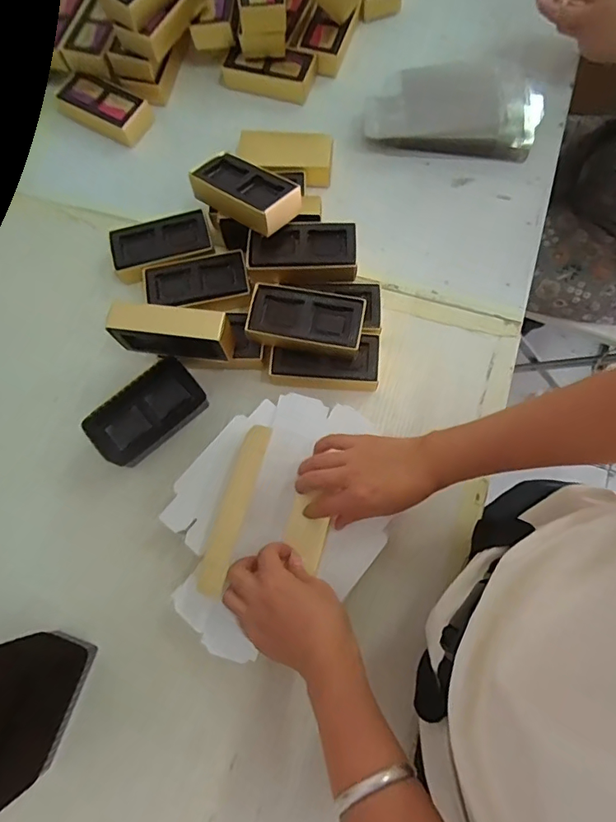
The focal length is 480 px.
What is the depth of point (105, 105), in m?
0.623
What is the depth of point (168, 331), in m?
0.473
